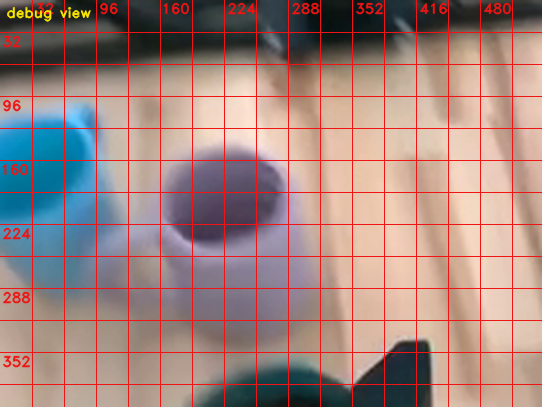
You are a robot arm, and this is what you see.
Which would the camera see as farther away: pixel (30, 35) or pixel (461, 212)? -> pixel (30, 35)
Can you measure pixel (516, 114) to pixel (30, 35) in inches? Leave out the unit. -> 16.2
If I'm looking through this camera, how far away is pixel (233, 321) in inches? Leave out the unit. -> 21.7
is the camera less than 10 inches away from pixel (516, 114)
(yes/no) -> no
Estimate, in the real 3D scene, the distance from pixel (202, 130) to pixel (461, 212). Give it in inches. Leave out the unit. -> 8.4
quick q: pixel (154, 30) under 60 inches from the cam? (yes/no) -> yes
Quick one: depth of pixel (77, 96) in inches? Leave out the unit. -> 28.7
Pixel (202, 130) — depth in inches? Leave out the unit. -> 27.2
